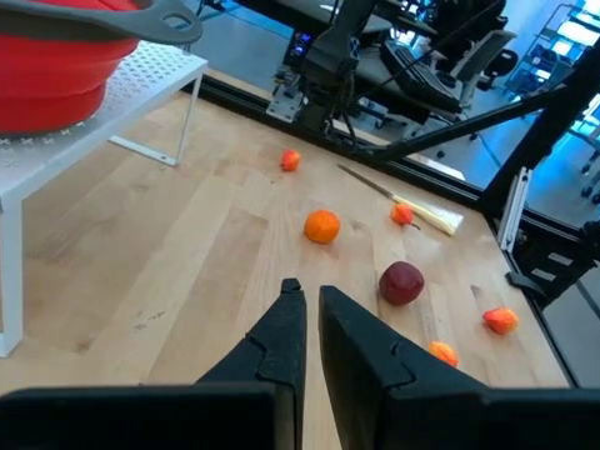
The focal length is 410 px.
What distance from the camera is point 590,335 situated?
2357 mm

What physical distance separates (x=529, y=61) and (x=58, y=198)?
4.979 m

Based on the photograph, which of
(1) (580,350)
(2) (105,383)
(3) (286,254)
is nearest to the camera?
(2) (105,383)

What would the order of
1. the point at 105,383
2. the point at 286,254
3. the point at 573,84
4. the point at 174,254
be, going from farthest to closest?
the point at 573,84, the point at 286,254, the point at 174,254, the point at 105,383

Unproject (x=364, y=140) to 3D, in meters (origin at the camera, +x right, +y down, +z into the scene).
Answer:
(0.121, -0.160, 0.783)

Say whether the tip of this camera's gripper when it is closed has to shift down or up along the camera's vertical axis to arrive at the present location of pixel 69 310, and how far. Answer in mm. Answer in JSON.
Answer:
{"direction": "down", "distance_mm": 45}

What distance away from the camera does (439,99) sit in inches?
40.82

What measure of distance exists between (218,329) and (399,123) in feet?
2.976

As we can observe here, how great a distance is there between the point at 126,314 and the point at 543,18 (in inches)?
194.26

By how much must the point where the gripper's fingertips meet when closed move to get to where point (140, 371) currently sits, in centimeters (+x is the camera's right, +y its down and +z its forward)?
(-11.6, 8.5, 17.0)

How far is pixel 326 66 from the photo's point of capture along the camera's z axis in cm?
66.6

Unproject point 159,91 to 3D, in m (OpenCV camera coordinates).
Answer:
(-0.118, -0.112, 0.333)

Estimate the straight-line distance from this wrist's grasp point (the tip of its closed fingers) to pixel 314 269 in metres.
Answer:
0.344

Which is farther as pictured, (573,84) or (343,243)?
(573,84)

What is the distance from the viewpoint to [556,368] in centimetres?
47.8

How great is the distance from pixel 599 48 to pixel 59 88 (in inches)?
28.32

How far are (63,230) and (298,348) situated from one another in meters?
0.355

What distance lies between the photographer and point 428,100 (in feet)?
3.428

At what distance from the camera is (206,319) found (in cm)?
33.9

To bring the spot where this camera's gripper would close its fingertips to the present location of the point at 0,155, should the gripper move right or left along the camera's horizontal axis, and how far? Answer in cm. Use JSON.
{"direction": "left", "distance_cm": 15.6}

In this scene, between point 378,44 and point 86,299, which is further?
point 378,44

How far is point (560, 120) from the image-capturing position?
675mm

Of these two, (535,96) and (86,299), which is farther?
(535,96)

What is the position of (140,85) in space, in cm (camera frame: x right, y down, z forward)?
(-13.3, -11.6, 32.8)

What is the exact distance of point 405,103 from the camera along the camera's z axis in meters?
1.072

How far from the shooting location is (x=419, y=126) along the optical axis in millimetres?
1115

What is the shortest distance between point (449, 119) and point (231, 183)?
0.740 m
